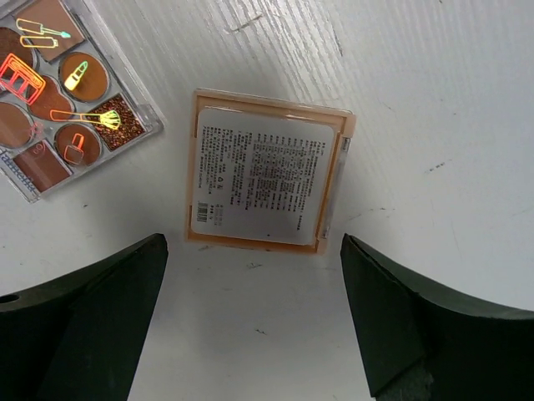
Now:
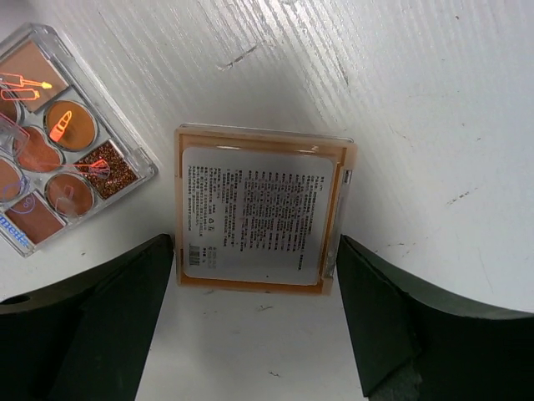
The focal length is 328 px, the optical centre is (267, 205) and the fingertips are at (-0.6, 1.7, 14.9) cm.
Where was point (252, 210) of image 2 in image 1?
[258, 171]
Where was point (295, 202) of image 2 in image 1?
[298, 165]
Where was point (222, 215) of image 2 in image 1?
[231, 174]
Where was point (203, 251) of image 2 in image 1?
[210, 208]
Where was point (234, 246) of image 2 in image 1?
[239, 204]
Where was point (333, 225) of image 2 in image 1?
[330, 189]
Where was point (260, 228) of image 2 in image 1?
[264, 188]
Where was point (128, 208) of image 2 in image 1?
[133, 160]
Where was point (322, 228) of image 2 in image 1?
[320, 191]
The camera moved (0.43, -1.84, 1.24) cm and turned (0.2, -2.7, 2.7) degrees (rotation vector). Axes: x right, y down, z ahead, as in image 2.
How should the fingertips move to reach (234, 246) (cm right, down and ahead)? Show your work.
In image 1: (239, 204)
Lens distortion: small
Corrected for the turn = (239, 204) rotated by (-0.2, 2.7, -2.7) degrees = (255, 206)
Disparity in y = 206 - 246 = -40 px
Pixels from centre = 206 - 205 = 1 px
Depth = (focal length · move down - pixels from centre · move ahead) / disparity = (328 · (-1.84) - 1 · 1.24) / (-40) = (-603.52 - 1.24) / (-40) = -604.76 / (-40) = 15.1 cm
Right of the camera = (x - centre x) · depth / focal length = (234 - 267) · 15.1 / 328 = -1.5 cm
Down from the camera = (y - centre y) · depth / focal length = (246 - 205) · 15.1 / 328 = 1.9 cm
Offset = (right, down, depth) - fingertips = (-1.5, 1.9, 15.1) - (-0.6, 1.7, 14.9) = (-0.9, 0.2, 0.2) cm
Between the fingers? yes
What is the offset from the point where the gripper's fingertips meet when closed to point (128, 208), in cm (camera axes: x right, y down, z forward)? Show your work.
In image 1: (133, 160)
Lens distortion: small
Corrected for the turn = (133, 160) rotated by (-0.2, 2.7, -2.7) degrees = (149, 168)
Disparity in y = 168 - 208 = -40 px
Pixels from centre = 168 - 205 = -37 px
Depth = (focal length · move down - pixels from centre · move ahead) / disparity = (328 · (-1.84) - (-37) · 1.24) / (-40) = (-603.52 - (-45.88)) / (-40) = -557.64 / (-40) = 13.9 cm
Right of the camera = (x - centre x) · depth / focal length = (128 - 267) · 13.9 / 328 = -5.9 cm
Down from the camera = (y - centre y) · depth / focal length = (208 - 205) · 13.9 / 328 = 0.1 cm
Offset = (right, down, depth) - fingertips = (-5.9, 0.1, 13.9) - (-0.6, 1.7, 14.9) = (-5.3, -1.6, -1.0) cm
Between the fingers? no
